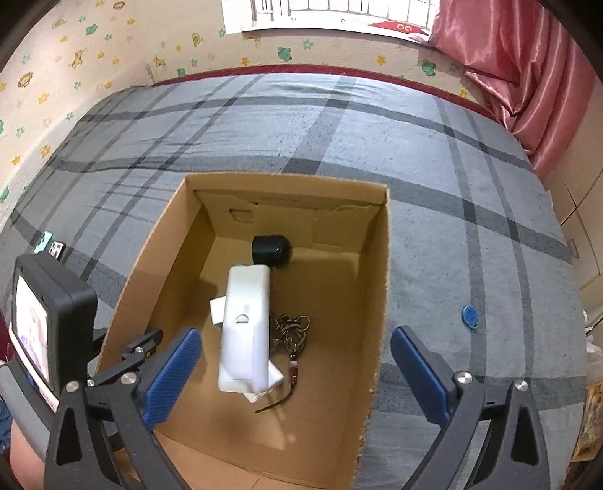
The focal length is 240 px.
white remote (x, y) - (246, 324)
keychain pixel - (291, 332)
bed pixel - (436, 187)
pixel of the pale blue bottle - not in this picture
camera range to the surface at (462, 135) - 18.7 inches
